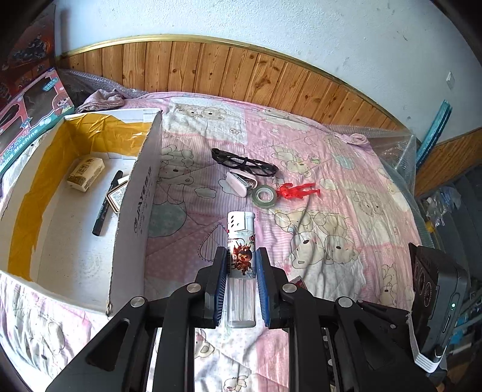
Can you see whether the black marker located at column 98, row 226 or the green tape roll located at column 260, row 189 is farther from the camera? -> The green tape roll
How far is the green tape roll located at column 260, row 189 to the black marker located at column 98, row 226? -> 30 centimeters
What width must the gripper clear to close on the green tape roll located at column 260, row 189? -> 5 centimeters
